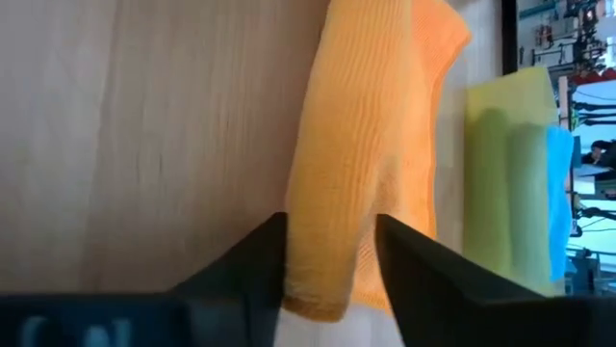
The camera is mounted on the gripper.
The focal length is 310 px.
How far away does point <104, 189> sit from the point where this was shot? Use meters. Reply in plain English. The range from the camera to point <104, 189> is 0.081 m.
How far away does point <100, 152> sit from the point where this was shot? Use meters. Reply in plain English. The range from the camera to point <100, 152> is 0.081 m.
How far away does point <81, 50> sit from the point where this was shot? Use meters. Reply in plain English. The range from the camera to point <81, 50> is 0.078 m.
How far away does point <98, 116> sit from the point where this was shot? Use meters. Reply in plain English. The range from the camera to point <98, 116> is 0.081 m.
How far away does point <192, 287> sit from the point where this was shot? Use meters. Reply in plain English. The range from the camera to point <192, 287> is 0.060 m.
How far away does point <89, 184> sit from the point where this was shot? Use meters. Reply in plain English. The range from the camera to point <89, 184> is 0.079 m.
